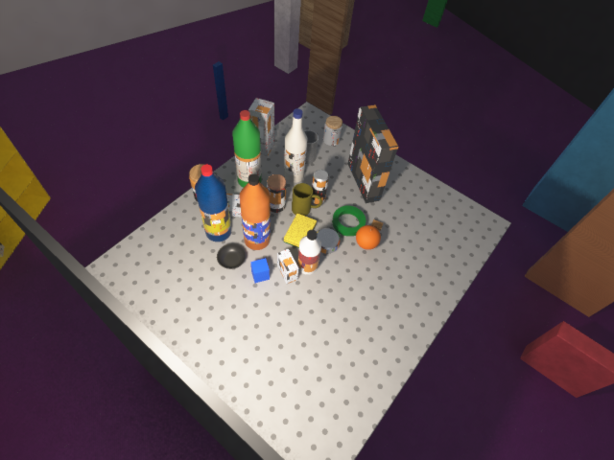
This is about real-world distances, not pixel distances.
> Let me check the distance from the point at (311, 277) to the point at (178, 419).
1.09 m.
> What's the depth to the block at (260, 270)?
1.27 m.
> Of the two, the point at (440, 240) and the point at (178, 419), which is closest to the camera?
The point at (440, 240).
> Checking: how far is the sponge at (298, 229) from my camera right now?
1.41 m.
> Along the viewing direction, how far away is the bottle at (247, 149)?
1.36 m.
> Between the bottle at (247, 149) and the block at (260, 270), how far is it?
0.40 m.
